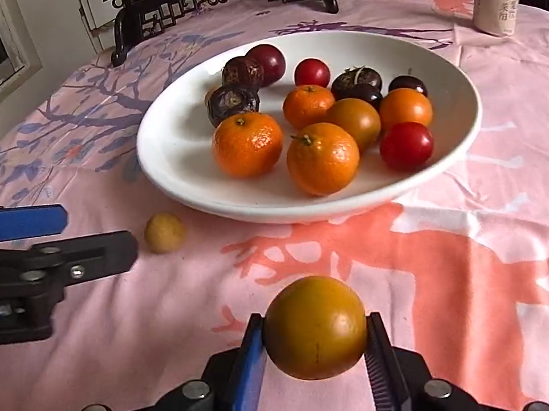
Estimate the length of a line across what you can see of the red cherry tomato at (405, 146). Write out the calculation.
Physical size ≈ 3.2 cm
Endpoints: (379, 146), (433, 146)
Size in the image = 433 - 379 = 54 px
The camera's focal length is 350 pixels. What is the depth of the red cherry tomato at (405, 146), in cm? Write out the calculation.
Depth = focal length * physical size / size in the image = 350 * 3.2 / 54 = 20.7 cm
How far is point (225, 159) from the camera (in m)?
0.206
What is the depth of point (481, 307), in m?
0.155
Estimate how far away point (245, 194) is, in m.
0.213
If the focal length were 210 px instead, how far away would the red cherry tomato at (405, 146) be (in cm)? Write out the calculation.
Depth = focal length * physical size / size in the image = 210 * 3.2 / 54 = 12.4 cm
